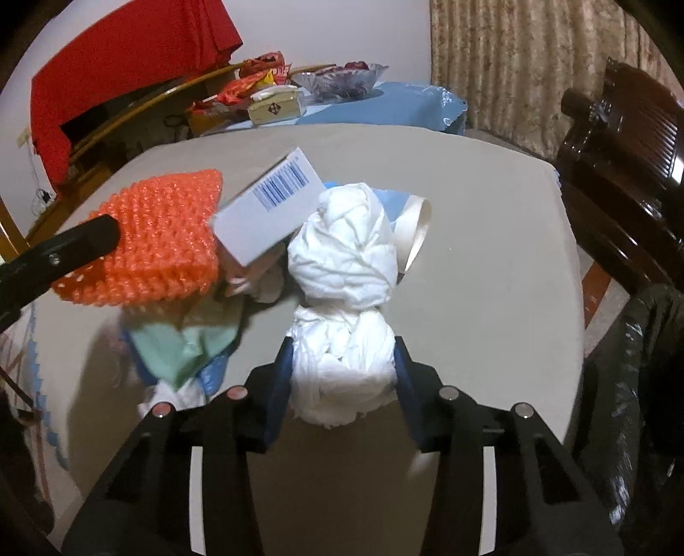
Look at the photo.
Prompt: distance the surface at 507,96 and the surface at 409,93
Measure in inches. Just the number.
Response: 59.0

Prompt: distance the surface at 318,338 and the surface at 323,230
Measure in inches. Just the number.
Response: 1.8

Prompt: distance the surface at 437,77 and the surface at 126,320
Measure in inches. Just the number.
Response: 102.8

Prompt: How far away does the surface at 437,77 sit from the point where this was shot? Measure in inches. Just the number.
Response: 66.9

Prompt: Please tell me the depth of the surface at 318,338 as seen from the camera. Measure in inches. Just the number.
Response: 4.3

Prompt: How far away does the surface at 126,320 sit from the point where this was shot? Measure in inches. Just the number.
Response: 4.1

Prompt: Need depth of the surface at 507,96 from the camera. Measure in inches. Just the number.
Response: 51.0

